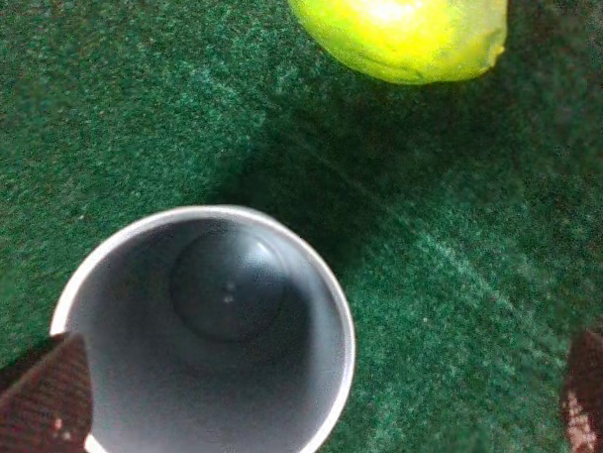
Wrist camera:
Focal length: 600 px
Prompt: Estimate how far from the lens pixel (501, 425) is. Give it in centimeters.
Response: 21.1 cm

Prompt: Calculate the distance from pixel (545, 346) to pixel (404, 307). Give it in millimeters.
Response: 51 mm

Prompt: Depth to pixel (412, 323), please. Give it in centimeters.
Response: 21.0 cm

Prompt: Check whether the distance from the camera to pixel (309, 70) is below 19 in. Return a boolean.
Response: true

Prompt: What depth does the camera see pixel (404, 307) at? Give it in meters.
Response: 0.210 m

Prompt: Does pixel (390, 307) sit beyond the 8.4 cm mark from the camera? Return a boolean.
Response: true

